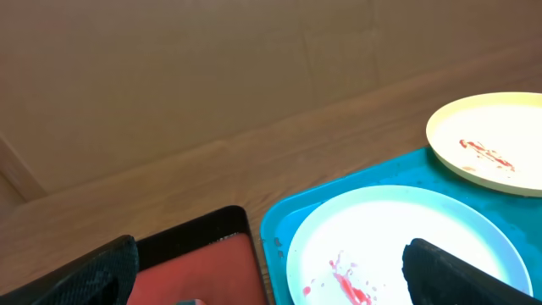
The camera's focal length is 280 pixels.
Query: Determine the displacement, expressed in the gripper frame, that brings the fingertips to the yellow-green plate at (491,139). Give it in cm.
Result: right: 27.7, down: 6.3 and forward: 24.6
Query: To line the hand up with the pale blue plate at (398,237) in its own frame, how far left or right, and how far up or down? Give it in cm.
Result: right: 12.7 and down: 12.4
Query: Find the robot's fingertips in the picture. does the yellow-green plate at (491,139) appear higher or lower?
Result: higher
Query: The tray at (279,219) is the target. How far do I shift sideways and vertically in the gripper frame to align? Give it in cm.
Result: right: 1.0 and down: 15.2
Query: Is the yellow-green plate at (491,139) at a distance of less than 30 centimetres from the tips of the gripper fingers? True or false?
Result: false
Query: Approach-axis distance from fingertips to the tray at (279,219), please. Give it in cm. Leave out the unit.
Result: 19.9
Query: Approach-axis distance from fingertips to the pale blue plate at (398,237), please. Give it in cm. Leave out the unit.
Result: 13.8
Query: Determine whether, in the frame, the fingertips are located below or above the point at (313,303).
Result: above
